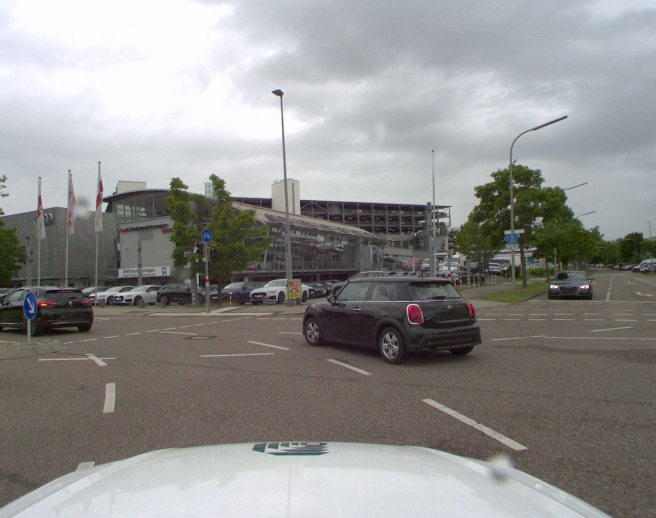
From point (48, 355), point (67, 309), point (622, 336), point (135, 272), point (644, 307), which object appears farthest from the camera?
point (135, 272)

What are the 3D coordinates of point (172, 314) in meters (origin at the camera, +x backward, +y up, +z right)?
(-20.10, -2.49, -7.16)

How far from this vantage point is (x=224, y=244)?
23.9 meters

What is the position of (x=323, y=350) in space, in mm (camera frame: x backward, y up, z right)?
(-8947, -1772, -141)

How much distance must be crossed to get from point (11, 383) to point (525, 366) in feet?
25.3

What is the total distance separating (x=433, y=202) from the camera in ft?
93.2

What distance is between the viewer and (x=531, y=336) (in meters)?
10.5

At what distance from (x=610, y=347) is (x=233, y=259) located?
17459mm

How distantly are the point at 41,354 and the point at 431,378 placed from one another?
7.63 meters

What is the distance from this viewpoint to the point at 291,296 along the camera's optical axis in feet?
70.5

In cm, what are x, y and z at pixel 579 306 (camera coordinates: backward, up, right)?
(-1925, -189, 987)

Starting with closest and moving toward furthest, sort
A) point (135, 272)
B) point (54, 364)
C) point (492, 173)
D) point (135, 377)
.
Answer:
point (135, 377) < point (54, 364) < point (492, 173) < point (135, 272)

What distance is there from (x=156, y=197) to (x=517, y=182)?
3889 centimetres

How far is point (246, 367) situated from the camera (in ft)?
23.7

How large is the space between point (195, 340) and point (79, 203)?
73.5 feet

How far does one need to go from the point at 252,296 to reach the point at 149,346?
1466 cm

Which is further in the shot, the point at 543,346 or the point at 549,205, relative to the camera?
the point at 549,205

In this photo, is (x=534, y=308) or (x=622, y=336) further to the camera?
(x=534, y=308)

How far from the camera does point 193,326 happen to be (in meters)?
14.1

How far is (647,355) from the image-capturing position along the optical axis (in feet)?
25.9

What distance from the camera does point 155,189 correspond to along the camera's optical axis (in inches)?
1884

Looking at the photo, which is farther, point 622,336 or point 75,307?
point 75,307

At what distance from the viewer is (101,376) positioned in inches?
264
